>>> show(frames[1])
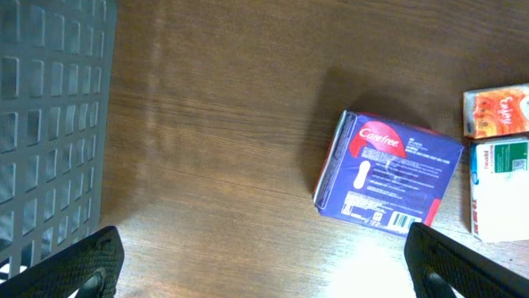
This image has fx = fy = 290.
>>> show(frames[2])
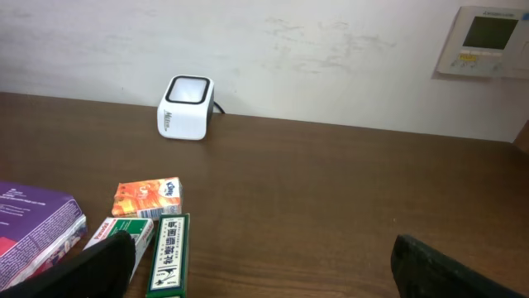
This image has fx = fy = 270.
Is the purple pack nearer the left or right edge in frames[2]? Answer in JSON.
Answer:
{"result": "left"}
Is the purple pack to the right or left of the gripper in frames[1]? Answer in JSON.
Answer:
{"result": "right"}
